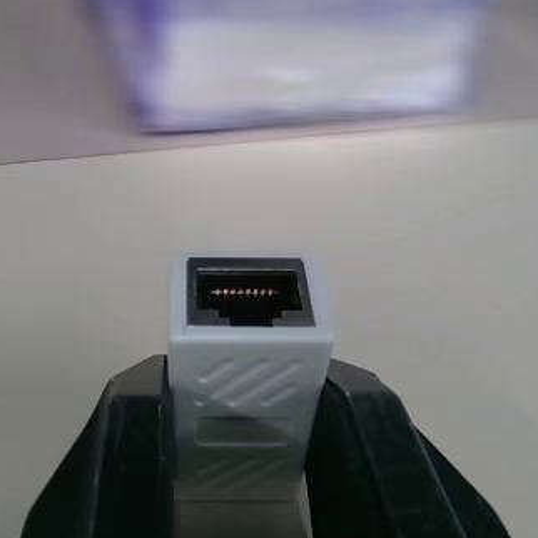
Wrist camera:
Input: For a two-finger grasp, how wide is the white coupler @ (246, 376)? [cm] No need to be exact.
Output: 2 cm, roughly.
